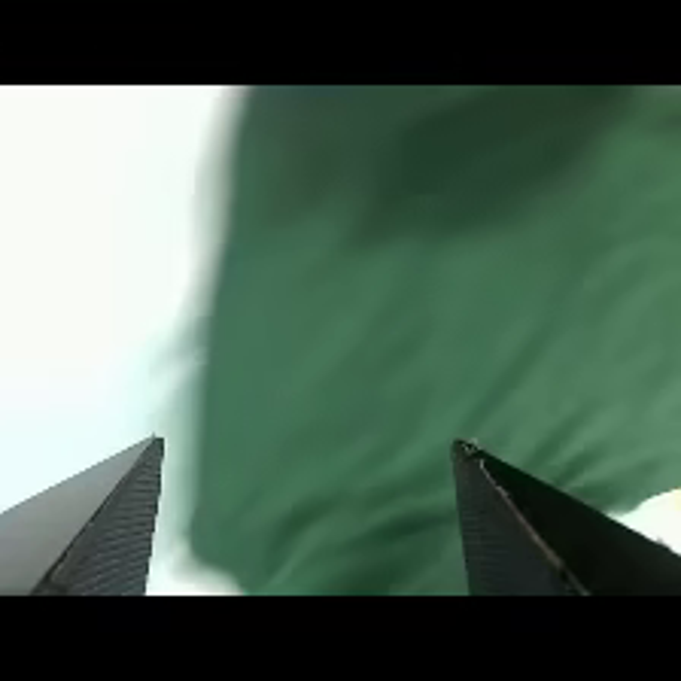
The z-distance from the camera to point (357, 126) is 247 mm.
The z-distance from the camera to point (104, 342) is 247 mm.
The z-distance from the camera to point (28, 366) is 238 mm.
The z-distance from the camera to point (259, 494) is 308 mm.
